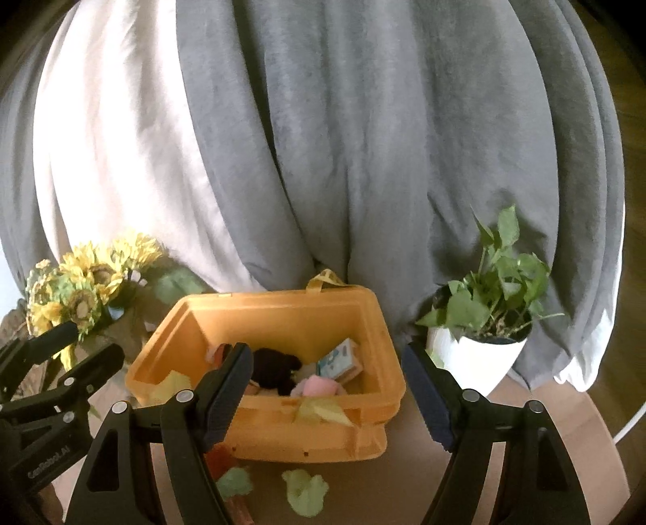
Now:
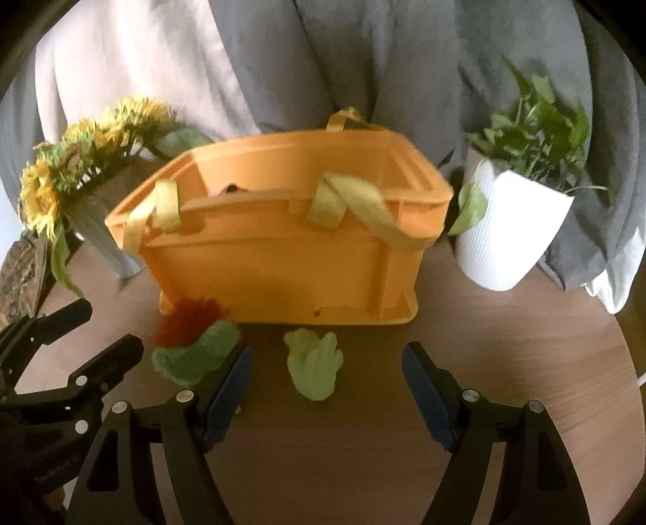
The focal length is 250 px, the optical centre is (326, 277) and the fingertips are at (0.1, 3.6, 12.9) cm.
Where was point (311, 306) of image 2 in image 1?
[301, 449]
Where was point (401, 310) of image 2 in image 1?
[373, 449]
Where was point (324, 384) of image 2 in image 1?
[315, 506]
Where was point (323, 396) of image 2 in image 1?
[314, 513]
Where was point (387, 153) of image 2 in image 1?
[359, 310]
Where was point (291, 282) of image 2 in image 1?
[285, 432]
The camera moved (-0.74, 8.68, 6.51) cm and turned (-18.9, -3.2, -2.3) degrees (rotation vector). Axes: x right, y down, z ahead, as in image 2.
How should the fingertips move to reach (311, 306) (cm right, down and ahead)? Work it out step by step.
Match in image 1: (301, 449)
Lens distortion: too large to triangulate
Estimated depth ~ 23.5 cm
Right of the camera = (x - centre x) * depth / focal length = (311 - 326) * 23.5 / 250 = -1.4 cm
Down from the camera = (y - centre y) * depth / focal length = (306 - 277) * 23.5 / 250 = 2.7 cm
From the fingertips = (right, down, depth) - fingertips = (-1.4, 2.7, 23.5) - (0.1, 3.6, 12.9) = (-1.5, -0.9, 10.6) cm
Between the fingers? no
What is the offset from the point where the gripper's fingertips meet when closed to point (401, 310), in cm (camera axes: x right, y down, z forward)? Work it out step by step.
Match in image 1: (373, 449)
Lens distortion: too large to triangulate
Estimated depth ~ 22.9 cm
Right of the camera ~ 7.1 cm
Down from the camera ~ 3.1 cm
From the fingertips = (right, down, depth) - fingertips = (7.1, 3.1, 22.9) - (0.1, 3.6, 12.9) = (7.0, -0.5, 10.0) cm
Between the fingers? no
